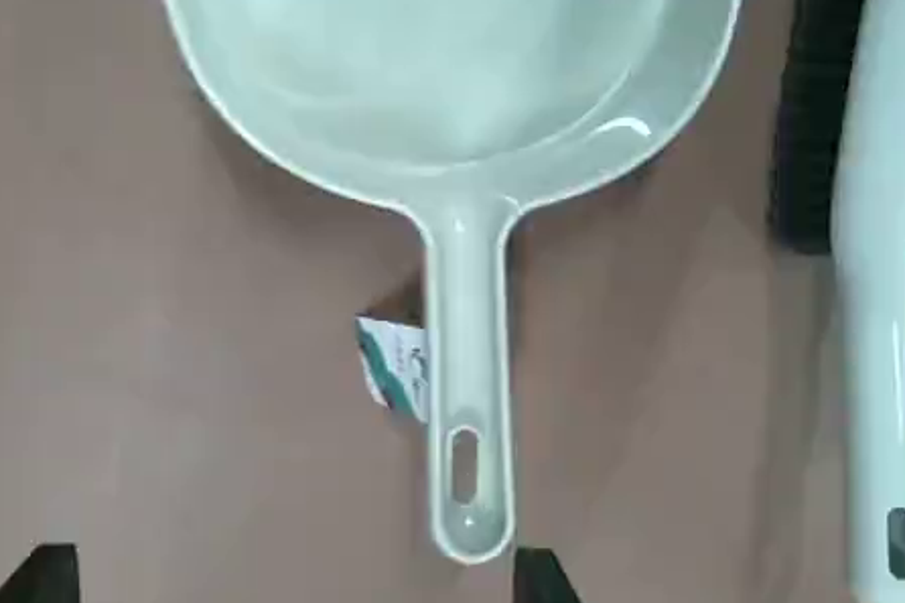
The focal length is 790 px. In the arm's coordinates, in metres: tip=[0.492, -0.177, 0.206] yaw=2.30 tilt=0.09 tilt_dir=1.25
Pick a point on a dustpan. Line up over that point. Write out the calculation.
Dustpan: pixel (457, 13)
Spot straight below the gripper: (310, 324)
Gap right in the image ≈ 0.064 m
Gap up in the image ≈ 0.135 m
Image right, in the arm's axes = (cos(yaw), sin(yaw)) = (cos(2.30), sin(2.30)) = (-0.666, 0.746)
Image up, in the arm's axes = (-sin(yaw), cos(yaw)) = (-0.746, -0.666)
Move = gap right · image right + gap up · image up = 0.064 · (-0.666, 0.746) + 0.135 · (-0.746, -0.666) = (-0.143, -0.042) m
Target = tip + move = (0.492, -0.177) + (-0.143, -0.042) = (0.349, -0.219) m
Length of the move = √((-0.143)² + (-0.042)²) = 0.149 m
Lined up before the move (within 0.02 m)? 0.149 ≥ 0.02, so no
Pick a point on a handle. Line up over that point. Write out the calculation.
Handle: pixel (467, 234)
Spot straight below the gripper: (310, 324)
Gap right in the image ≈ 0.060 m
Gap up in the image ≈ 0.047 m
Image right, in the arm's axes = (cos(yaw), sin(yaw)) = (cos(2.30), sin(2.30)) = (-0.666, 0.746)
Image up, in the arm's axes = (-sin(yaw), cos(yaw)) = (-0.746, -0.666)
Move = gap right · image right + gap up · image up = 0.060 · (-0.666, 0.746) + 0.047 · (-0.746, -0.666) = (-0.075, 0.013) m
Target = tip + move = (0.492, -0.177) + (-0.075, 0.013) = (0.417, -0.164) m
Length of the move = √((-0.075)² + 0.013²) = 0.076 m
Lined up before the move (within 0.02 m)? 0.076 ≥ 0.02, so no
